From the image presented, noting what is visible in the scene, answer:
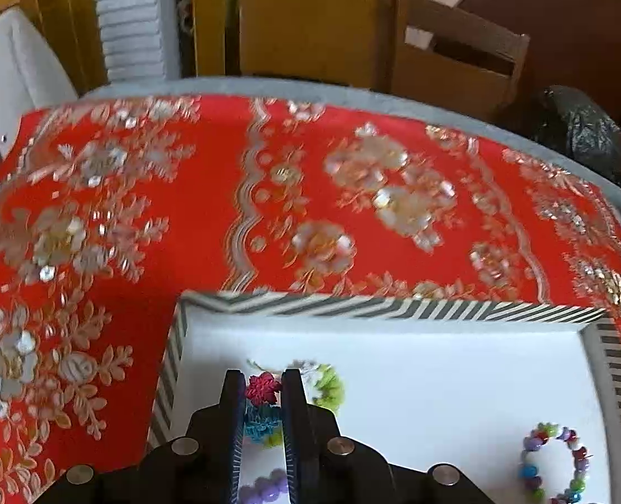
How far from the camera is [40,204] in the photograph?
0.765 feet

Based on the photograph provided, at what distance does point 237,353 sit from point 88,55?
1.002 m

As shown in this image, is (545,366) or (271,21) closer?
(545,366)

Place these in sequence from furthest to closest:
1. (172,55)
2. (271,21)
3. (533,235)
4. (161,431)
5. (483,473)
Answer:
(172,55)
(271,21)
(533,235)
(483,473)
(161,431)

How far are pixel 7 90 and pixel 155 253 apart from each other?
2.230 ft

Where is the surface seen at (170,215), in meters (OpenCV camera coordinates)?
(-0.103, -0.029, 0.241)

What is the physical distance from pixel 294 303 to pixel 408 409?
0.289 ft

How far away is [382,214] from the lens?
27.5cm

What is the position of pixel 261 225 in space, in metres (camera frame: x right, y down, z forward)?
(-0.035, -0.020, 0.247)

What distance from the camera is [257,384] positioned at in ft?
0.395

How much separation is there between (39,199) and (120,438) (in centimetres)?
23.1

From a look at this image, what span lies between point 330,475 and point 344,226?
203 mm

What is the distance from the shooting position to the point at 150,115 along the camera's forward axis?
0.329 meters

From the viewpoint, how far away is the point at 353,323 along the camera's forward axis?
18.5 centimetres

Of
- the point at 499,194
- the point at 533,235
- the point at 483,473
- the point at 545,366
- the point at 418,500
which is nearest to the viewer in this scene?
the point at 418,500

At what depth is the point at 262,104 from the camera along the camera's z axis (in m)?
0.352

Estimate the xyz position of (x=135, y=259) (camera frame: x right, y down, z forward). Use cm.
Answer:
(-11.7, 0.3, 21.0)

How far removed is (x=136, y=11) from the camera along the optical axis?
0.658 metres

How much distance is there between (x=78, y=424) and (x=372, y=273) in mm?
207

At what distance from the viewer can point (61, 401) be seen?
140 millimetres

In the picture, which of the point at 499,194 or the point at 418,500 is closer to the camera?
the point at 418,500

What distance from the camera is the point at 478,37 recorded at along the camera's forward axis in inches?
25.57

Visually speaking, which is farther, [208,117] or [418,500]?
[208,117]
